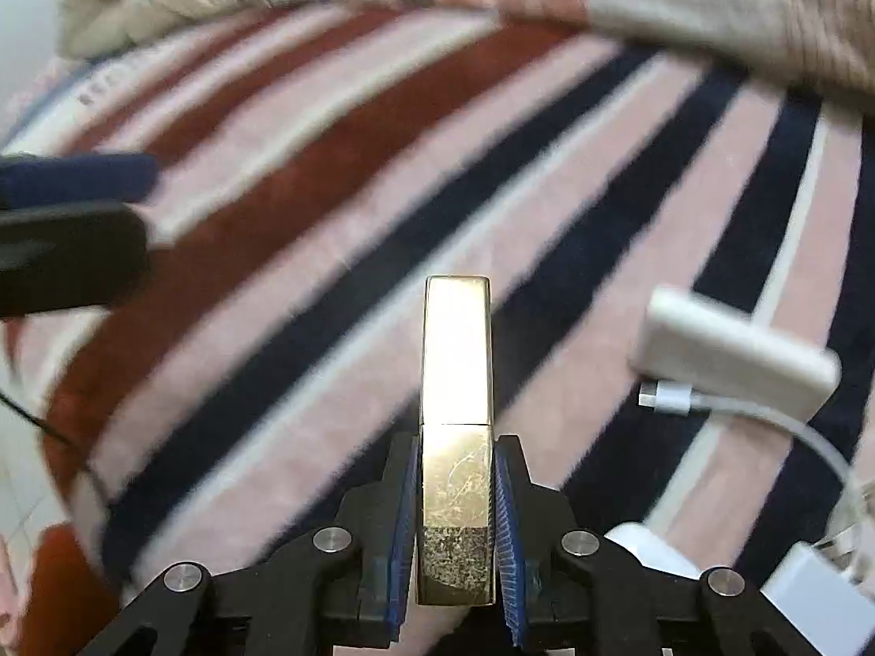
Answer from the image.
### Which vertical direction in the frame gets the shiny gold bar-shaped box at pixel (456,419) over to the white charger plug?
down

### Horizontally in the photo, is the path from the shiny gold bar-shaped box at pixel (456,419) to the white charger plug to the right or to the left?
right

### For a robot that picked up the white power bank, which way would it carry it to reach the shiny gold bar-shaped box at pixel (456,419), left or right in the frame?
left

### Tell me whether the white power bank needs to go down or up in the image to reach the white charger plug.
down

